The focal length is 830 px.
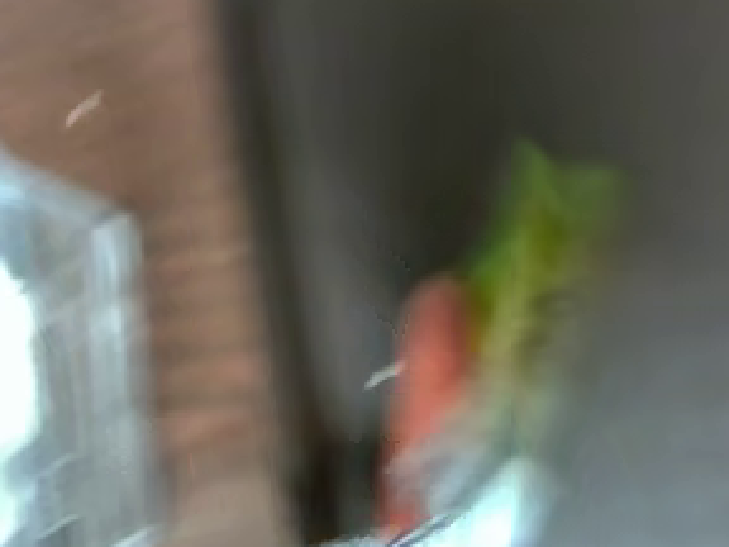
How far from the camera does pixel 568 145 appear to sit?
0.739 ft

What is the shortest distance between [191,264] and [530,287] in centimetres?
9.9

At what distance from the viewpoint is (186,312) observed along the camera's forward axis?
24.3 cm

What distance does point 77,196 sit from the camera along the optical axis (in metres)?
0.26

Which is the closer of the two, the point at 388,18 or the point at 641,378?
the point at 641,378

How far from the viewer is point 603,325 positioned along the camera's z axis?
219 millimetres

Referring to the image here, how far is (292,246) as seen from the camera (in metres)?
0.24

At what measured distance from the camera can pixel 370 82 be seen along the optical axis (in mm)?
239

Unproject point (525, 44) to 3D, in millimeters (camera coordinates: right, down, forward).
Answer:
(44, -63, 230)

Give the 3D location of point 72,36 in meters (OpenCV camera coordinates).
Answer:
(-0.092, -0.074, 0.263)

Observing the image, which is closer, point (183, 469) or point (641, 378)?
point (641, 378)

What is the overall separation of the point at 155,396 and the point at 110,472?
27 millimetres

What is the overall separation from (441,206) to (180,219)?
7.8 cm

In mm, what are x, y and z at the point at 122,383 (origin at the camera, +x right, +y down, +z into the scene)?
(-72, 33, 244)

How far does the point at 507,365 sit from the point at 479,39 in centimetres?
9.1

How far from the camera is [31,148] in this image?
10.30 inches

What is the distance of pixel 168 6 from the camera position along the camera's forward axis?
25.6 centimetres

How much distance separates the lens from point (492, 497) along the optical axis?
214 mm

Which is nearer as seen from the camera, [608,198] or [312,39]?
[608,198]

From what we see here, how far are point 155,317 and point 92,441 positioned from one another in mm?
42

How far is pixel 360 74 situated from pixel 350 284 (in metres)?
0.06
